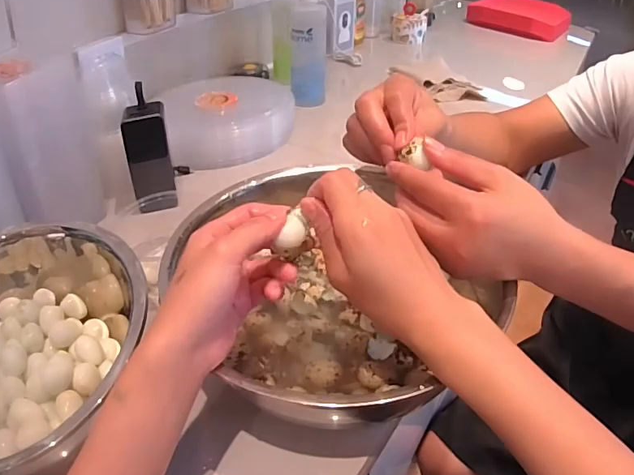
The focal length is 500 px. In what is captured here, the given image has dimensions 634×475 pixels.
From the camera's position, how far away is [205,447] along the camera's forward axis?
17.02 inches

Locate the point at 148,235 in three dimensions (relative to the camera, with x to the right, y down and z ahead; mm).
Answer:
(-200, -3, 566)

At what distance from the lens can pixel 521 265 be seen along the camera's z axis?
1.082 ft

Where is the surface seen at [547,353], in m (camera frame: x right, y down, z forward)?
(0.374, 0.191, 0.738)

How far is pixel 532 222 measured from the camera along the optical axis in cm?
30.9

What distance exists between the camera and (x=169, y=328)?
26.5cm

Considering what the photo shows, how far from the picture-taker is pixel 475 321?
0.924 feet

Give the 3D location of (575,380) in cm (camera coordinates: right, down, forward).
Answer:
(41.0, 23.1, 69.8)

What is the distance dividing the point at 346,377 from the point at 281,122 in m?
0.49

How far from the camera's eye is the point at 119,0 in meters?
0.66

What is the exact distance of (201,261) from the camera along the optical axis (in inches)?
11.12

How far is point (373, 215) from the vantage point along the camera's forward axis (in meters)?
0.29

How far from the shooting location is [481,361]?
0.26 m
